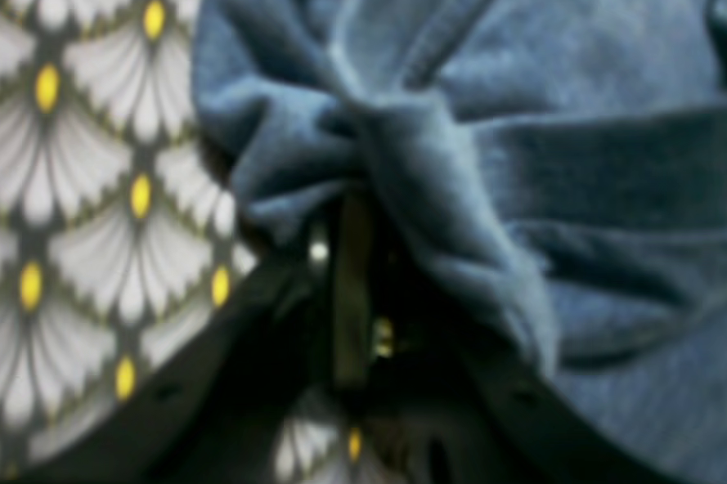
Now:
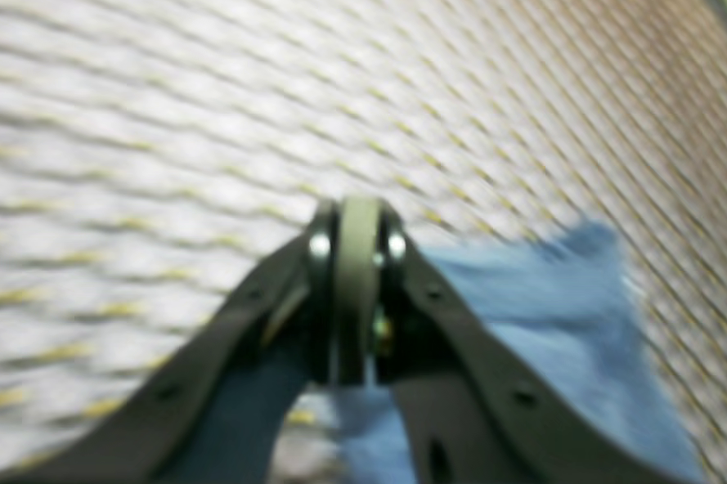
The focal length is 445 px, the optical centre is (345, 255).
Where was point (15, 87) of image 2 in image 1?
out of view
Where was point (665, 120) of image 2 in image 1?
out of view
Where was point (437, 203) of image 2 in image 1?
out of view
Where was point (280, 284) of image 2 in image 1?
on the gripper
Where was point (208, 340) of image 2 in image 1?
on the gripper
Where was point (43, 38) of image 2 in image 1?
out of view
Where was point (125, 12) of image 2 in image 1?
out of view
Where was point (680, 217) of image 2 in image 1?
out of view
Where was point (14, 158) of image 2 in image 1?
out of view
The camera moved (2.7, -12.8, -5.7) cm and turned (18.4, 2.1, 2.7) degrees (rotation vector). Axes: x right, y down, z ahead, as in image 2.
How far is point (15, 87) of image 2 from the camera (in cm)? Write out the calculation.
Same point in image 1: out of view, so can't triangulate
Depth by eye ≈ 18.6 cm
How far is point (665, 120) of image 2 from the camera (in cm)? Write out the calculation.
Same point in image 1: out of view, so can't triangulate
Depth by eye ≈ 37.4 cm
